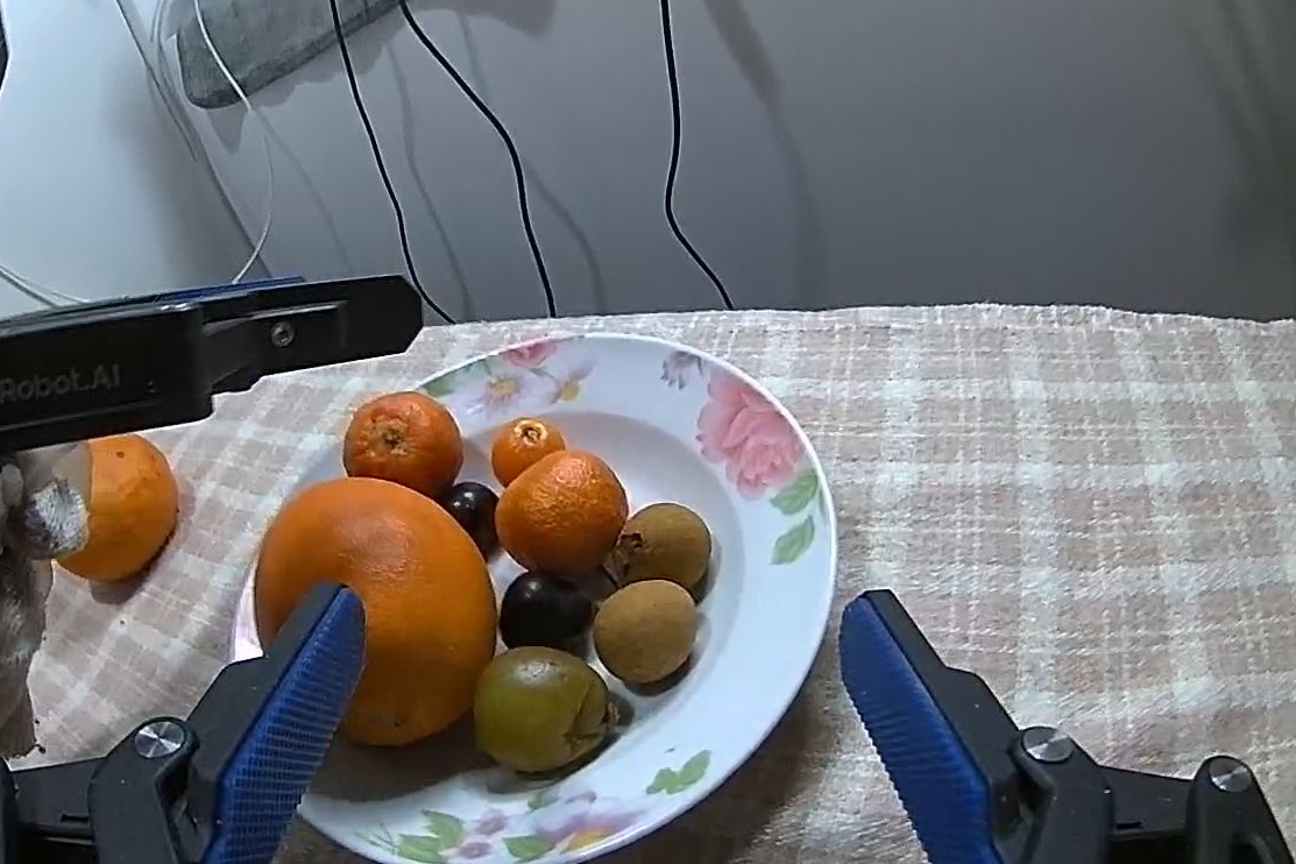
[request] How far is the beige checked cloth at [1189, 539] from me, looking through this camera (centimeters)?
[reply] 15.7 cm.
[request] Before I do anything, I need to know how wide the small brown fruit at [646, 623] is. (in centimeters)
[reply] 2.5 cm.
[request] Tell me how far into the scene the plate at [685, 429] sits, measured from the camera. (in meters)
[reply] 0.221 m.
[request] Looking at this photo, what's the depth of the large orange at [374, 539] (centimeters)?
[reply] 16.3 cm.
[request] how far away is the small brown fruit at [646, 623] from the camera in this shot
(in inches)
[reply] 6.7 in.
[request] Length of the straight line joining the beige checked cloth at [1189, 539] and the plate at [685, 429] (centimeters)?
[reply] 16.6 cm.
